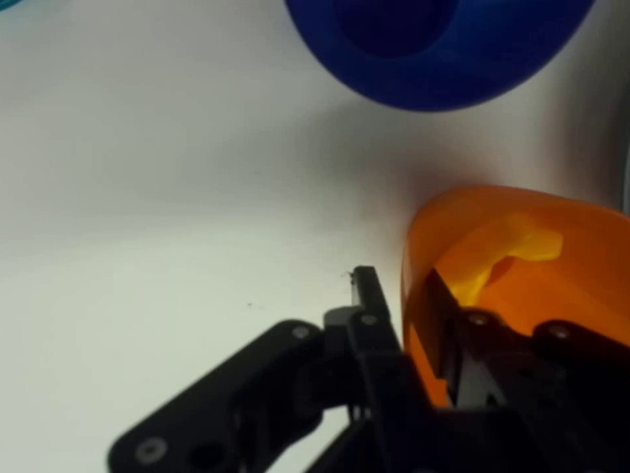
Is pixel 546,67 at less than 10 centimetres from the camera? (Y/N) N
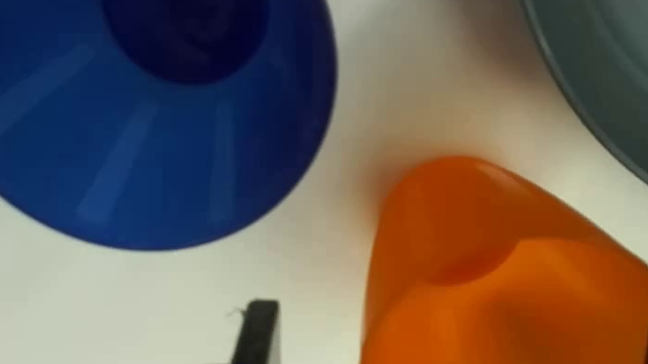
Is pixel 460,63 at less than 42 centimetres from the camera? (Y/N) Y
